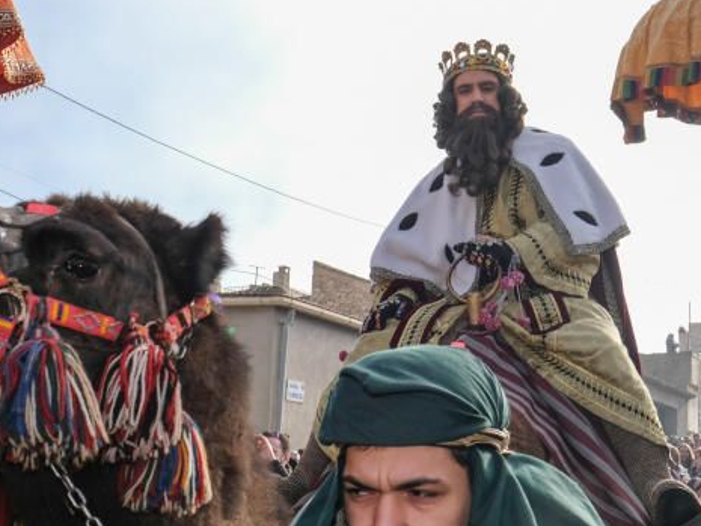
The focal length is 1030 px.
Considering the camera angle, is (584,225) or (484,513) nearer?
(484,513)

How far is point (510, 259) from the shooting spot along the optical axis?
3587 millimetres

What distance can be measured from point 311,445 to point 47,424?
1243 millimetres

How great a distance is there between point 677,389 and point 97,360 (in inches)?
1695

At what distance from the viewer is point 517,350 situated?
3462mm

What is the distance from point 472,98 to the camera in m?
3.94

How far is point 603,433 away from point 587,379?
8.9 inches

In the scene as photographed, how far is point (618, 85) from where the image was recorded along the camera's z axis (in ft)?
17.4

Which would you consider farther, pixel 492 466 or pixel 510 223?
pixel 510 223

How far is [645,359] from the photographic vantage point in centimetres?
4572

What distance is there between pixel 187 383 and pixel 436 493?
766mm

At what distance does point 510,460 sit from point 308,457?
1380mm

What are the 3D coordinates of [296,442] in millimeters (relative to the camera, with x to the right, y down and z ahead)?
(-1223, 4095, 23274)

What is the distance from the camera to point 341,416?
2.25 meters

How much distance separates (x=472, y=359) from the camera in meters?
2.42

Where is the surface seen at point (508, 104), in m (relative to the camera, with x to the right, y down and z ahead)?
(0.61, -0.60, 3.95)

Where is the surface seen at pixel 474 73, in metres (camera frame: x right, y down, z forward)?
(0.48, -0.73, 3.97)

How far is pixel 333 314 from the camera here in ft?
77.8

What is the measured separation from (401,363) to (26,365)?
852mm

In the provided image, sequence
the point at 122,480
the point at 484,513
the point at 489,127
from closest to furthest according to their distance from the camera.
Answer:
the point at 484,513, the point at 122,480, the point at 489,127

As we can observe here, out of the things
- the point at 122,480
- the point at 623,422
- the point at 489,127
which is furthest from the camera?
the point at 489,127

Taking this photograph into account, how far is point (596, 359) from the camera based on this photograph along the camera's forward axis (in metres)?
3.33

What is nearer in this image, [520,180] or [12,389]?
[12,389]
